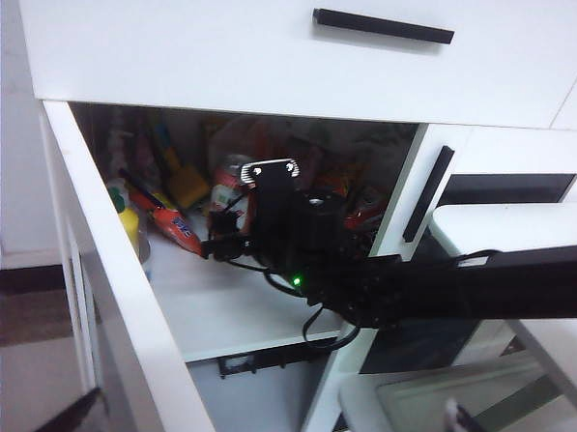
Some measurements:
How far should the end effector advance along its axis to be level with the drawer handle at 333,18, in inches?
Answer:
Looking down the gripper's axis, the fingertips are behind the drawer handle at 333,18 by 14.3 in.
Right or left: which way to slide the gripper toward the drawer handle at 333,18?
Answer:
With the gripper as reference, the drawer handle at 333,18 sits to the right.
